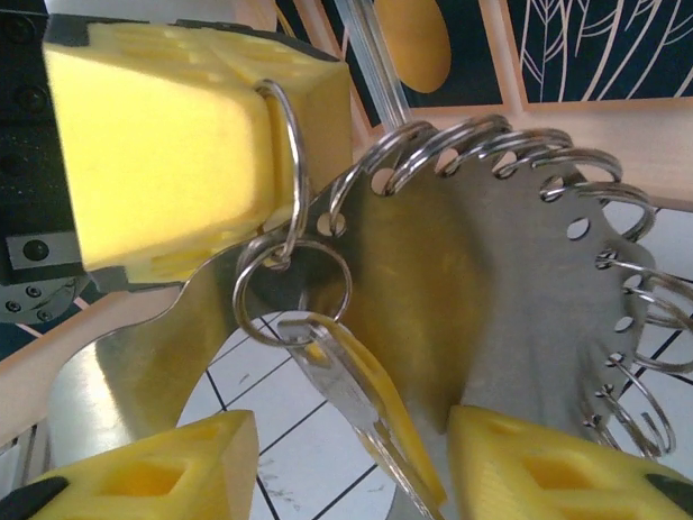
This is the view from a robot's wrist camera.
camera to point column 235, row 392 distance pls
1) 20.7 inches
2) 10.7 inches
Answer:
1
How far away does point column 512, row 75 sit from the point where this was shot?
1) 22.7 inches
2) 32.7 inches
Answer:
1
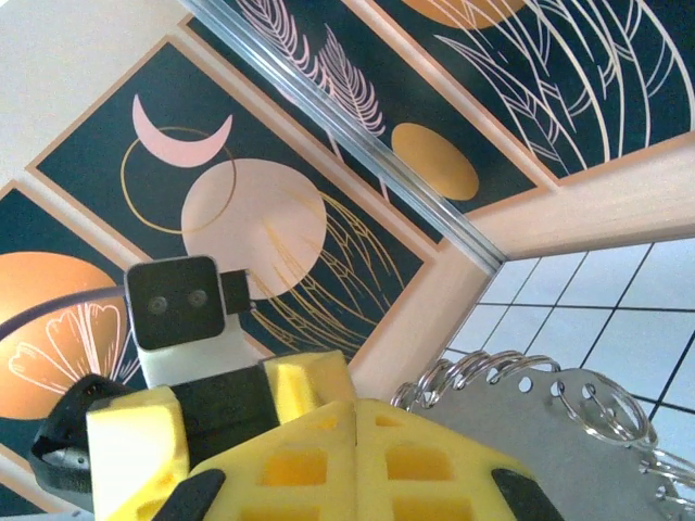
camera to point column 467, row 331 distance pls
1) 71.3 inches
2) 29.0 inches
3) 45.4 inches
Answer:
2
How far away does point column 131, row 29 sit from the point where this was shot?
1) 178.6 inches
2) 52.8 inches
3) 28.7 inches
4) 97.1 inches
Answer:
3
